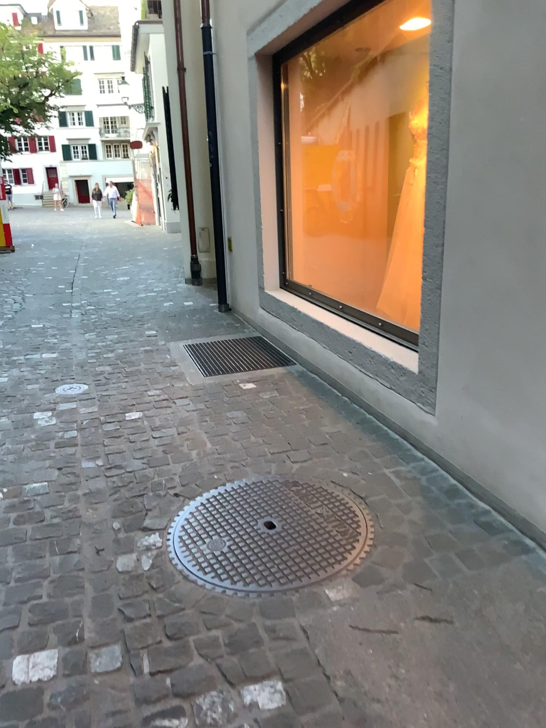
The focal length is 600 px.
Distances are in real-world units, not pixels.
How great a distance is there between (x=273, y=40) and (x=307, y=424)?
2.70 meters

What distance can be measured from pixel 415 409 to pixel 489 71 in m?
1.36

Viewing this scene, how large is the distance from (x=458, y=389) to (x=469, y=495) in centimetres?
40

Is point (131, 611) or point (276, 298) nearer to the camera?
point (131, 611)

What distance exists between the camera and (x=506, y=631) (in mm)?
1615

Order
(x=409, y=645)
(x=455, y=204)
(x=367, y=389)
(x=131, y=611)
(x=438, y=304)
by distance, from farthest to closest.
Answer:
(x=367, y=389) > (x=438, y=304) > (x=455, y=204) > (x=131, y=611) > (x=409, y=645)

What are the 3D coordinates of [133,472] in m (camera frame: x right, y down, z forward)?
(-0.60, 0.51, 2.64)

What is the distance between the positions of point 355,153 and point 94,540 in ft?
12.7

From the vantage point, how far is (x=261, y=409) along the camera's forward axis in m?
3.28

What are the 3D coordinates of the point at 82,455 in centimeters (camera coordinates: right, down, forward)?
(-88, 46, 281)

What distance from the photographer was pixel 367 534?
2.08 m

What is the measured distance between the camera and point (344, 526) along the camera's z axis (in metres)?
2.15

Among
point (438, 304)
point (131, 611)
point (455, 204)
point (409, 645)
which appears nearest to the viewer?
point (409, 645)

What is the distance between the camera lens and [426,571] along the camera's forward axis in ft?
6.17

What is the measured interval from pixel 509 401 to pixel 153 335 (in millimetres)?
3401

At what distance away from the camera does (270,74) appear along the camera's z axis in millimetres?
4391

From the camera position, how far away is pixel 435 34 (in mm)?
2195

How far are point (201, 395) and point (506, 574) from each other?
2080 millimetres

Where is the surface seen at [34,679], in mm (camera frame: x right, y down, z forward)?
(-604, 822, 1534)

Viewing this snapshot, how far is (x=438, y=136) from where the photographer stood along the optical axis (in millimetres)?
2225

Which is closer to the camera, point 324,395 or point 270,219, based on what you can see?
point 324,395

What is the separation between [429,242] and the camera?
2.36 metres

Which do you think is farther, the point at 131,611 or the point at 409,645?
the point at 131,611
